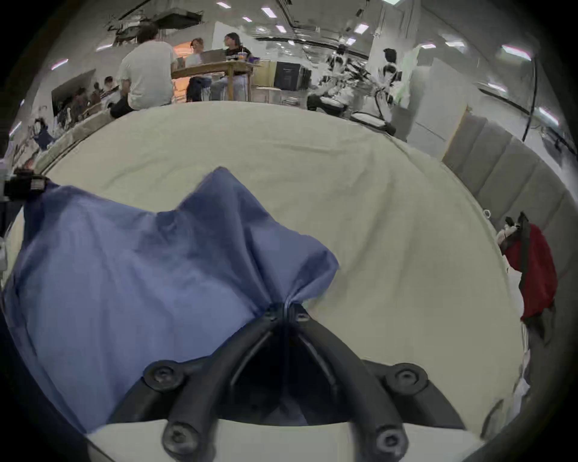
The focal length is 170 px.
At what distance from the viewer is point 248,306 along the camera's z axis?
0.336 ft

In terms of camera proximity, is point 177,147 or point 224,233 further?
point 177,147

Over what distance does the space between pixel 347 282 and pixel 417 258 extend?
110mm

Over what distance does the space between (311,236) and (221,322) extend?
0.110 metres

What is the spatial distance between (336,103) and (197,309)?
3.504m

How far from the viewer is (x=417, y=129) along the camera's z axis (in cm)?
179.6

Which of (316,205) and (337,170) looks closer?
(316,205)

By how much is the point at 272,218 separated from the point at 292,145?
215mm

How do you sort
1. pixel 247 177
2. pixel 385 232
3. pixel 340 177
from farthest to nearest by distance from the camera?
pixel 340 177, pixel 247 177, pixel 385 232

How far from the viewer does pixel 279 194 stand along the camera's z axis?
199 millimetres

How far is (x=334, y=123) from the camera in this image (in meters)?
0.510

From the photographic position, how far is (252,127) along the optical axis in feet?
1.143

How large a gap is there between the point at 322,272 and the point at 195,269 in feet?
0.313

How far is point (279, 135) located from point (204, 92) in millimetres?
2491

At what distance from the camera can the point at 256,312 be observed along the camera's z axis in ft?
0.331

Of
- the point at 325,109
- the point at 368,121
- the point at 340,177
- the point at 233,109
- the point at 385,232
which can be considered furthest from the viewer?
the point at 325,109

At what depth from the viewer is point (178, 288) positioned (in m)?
0.103

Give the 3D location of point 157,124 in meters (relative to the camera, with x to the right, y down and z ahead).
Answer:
(-0.417, -0.337, 0.366)

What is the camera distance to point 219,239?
126 mm

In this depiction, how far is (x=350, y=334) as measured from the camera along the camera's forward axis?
110 millimetres

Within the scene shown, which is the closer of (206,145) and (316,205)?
(316,205)

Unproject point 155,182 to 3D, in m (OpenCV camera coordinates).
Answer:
(-0.186, -0.068, 0.185)

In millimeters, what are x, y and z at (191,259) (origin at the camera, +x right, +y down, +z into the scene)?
(-76, 22, 118)
